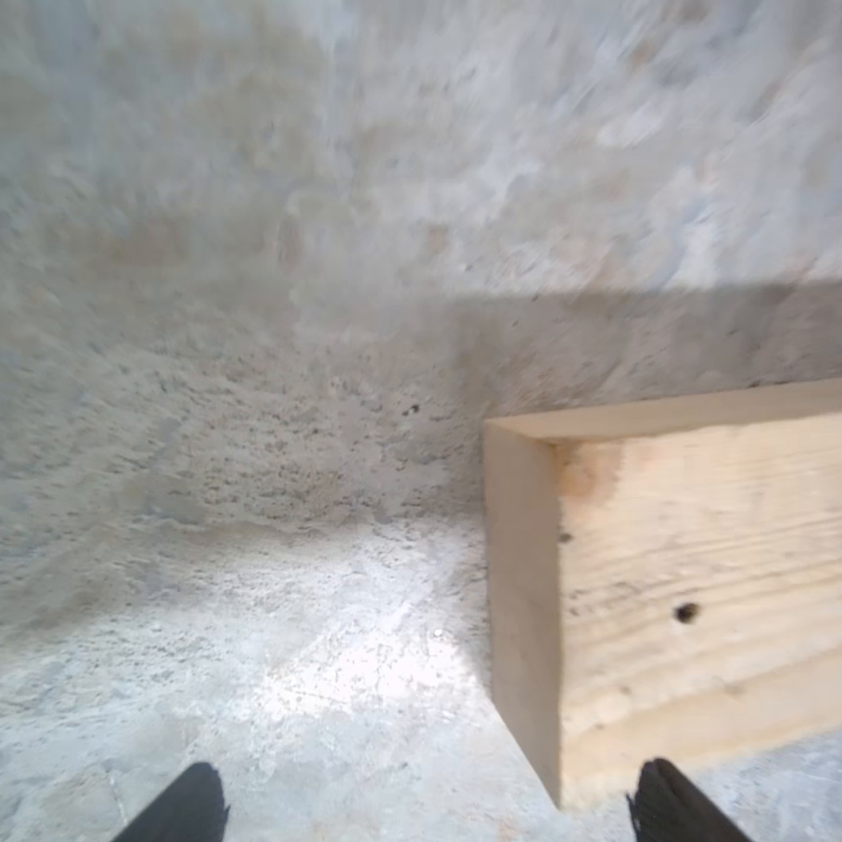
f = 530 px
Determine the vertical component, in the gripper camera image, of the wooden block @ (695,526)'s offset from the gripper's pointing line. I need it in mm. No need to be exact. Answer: Up 30mm.
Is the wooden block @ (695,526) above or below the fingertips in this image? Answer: Above.
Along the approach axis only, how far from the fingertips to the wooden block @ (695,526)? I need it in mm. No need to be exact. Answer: 30mm.
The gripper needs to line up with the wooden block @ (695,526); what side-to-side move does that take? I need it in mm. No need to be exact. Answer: Right 53mm.
